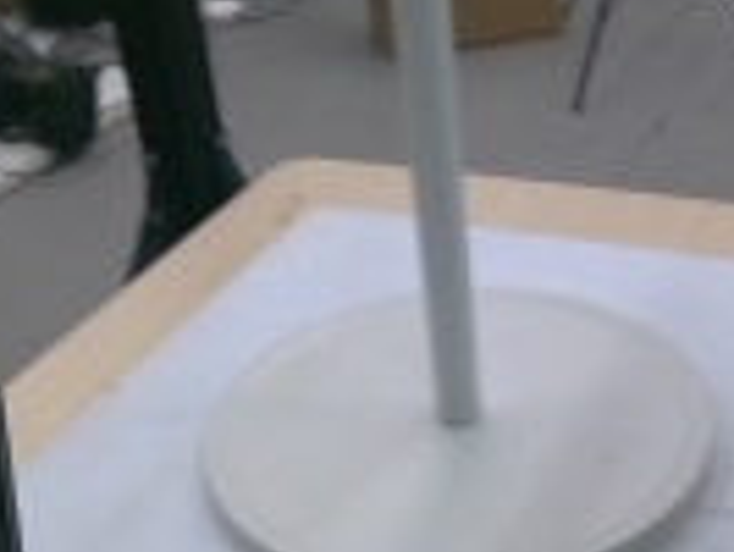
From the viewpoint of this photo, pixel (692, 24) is 9.5 feet away.
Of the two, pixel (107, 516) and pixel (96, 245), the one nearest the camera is pixel (107, 516).
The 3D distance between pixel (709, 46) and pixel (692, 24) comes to 0.6 feet.
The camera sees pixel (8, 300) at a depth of 6.6 feet.
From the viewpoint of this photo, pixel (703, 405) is 1.6 feet away.
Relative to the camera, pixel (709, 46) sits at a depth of 9.0 feet.
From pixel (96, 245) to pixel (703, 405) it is 5.8 feet.
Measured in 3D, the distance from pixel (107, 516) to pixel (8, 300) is 5.2 feet.
